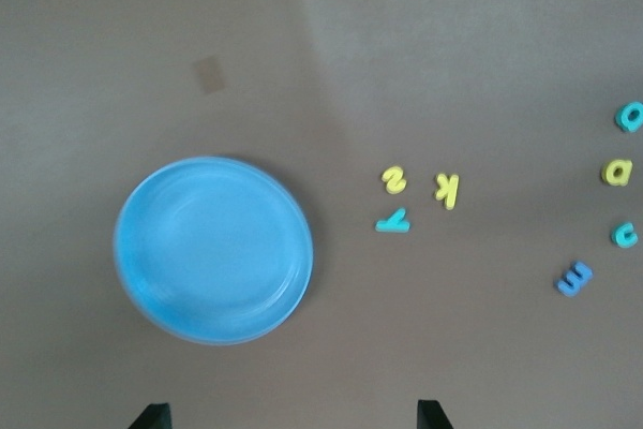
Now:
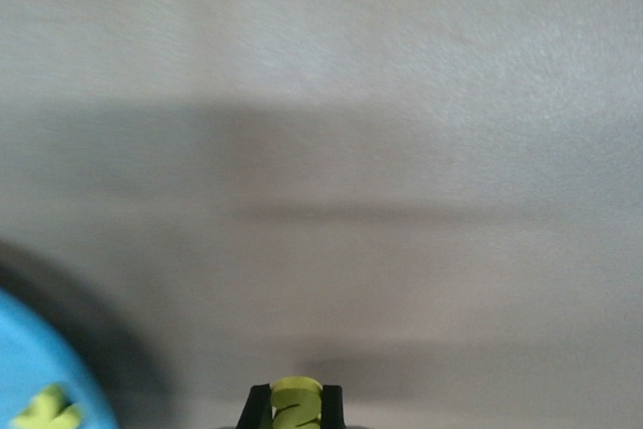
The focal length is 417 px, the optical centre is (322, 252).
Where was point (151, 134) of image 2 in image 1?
[294, 94]
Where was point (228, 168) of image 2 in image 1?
[325, 99]
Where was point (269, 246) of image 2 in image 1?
[346, 126]
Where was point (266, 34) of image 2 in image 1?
[330, 46]
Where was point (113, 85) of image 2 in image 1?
[277, 79]
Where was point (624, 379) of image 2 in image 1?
[499, 146]
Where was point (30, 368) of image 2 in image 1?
[258, 208]
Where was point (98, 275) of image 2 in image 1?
[280, 158]
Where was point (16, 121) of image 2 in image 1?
[242, 102]
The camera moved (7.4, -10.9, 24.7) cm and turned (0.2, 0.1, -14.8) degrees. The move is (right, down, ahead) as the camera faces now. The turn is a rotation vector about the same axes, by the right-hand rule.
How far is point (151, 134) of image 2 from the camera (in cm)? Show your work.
Match in image 1: (294, 94)
Lens distortion: small
Without the rotation = (294, 94) rotated by (-0.2, -0.1, 14.8) degrees = (334, 94)
Parallax in x = 334 - 151 = 183 px
Pixels from centre = 334 - 322 = 12 px
Depth = (focal length * move right - pixels from centre * move ahead) / parallax = (417 * 7.4 - 12 * 24.7) / 183 = (3085.8 - 296.4) / 183 = 2789.4 / 183 = 15.2 cm
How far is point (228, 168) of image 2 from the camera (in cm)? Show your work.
Match in image 1: (325, 99)
Lens distortion: small
Without the rotation = (325, 99) rotated by (-0.2, -0.1, 14.8) degrees = (363, 106)
Parallax in x = 363 - 228 = 135 px
Pixels from centre = 363 - 322 = 41 px
Depth = (focal length * move right - pixels from centre * move ahead) / parallax = (417 * 7.4 - 41 * 24.7) / 135 = (3085.8 - 1012.7) / 135 = 2073.1 / 135 = 15.4 cm
